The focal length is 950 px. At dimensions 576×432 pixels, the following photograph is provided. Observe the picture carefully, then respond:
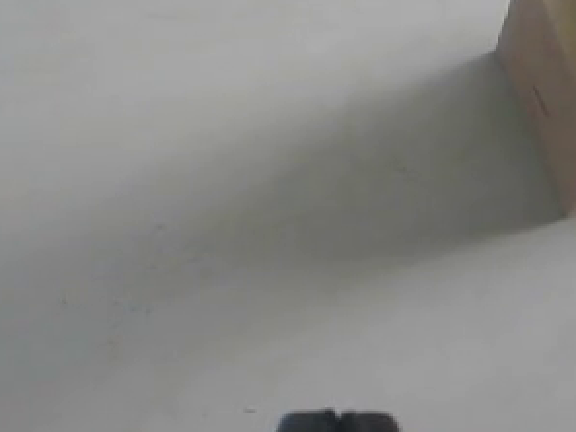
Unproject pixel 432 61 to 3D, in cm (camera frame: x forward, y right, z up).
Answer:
(40.8, 6.2, 6.6)

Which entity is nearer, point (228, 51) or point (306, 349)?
point (306, 349)

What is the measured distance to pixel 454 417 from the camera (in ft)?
1.220

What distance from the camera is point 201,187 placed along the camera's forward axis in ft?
1.324

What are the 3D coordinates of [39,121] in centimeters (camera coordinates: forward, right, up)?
(41.7, -10.6, 4.0)

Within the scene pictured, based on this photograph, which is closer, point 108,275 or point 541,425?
point 541,425

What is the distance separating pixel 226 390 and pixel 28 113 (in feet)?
0.482

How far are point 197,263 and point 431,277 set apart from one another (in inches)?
3.78

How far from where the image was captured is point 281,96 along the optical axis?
410 millimetres

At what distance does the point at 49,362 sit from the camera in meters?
0.392

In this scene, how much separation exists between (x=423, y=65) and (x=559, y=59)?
8.8 cm

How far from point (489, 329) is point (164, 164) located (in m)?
0.151

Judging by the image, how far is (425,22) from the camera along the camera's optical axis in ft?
1.351

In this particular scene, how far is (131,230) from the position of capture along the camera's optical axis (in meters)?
0.402

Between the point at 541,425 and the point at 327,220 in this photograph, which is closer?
the point at 541,425

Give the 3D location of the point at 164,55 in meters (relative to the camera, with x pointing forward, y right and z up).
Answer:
(0.419, -0.053, 0.069)

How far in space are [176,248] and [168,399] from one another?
0.062m

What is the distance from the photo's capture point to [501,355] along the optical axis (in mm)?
376

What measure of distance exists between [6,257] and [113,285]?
4.7cm

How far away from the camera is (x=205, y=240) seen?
0.398 metres

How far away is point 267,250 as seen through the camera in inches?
15.54
